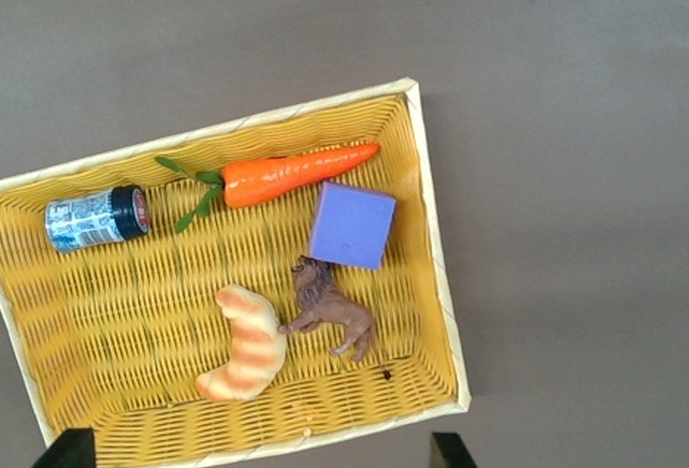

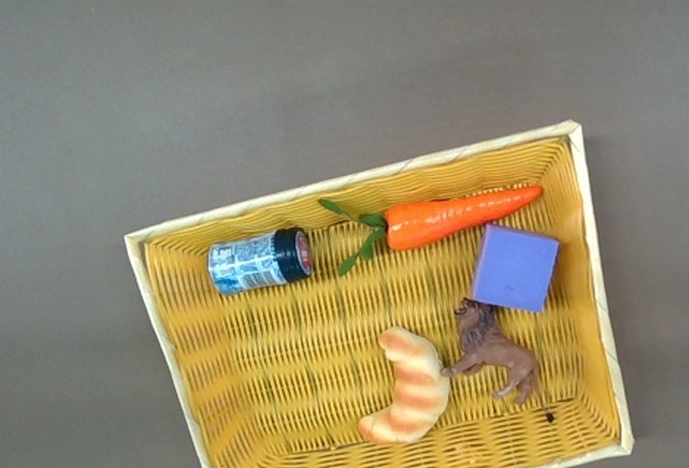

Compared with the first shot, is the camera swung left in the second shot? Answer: Yes.
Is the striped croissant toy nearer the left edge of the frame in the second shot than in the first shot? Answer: No.
